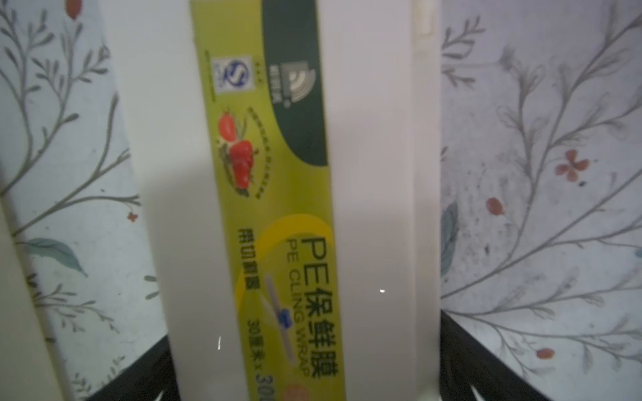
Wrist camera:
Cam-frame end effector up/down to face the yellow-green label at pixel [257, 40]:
up
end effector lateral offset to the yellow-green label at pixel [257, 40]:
left 1.5 centimetres
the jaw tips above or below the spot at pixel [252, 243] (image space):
below
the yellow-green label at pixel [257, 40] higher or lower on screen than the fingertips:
higher
